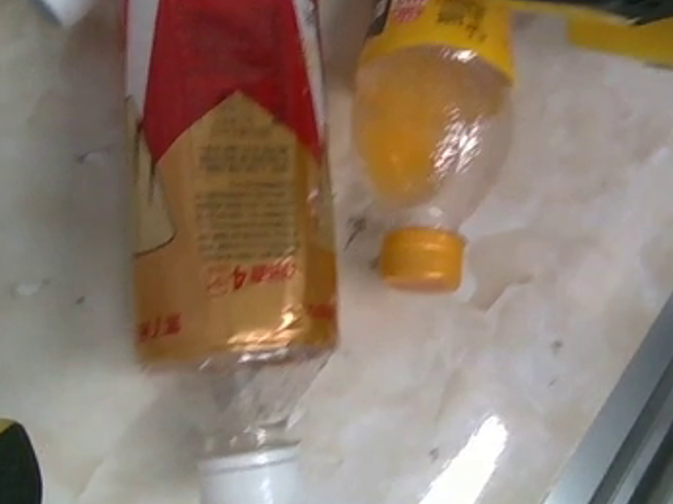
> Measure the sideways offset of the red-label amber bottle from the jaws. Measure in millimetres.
55 to the left
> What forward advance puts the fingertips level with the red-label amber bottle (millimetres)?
134
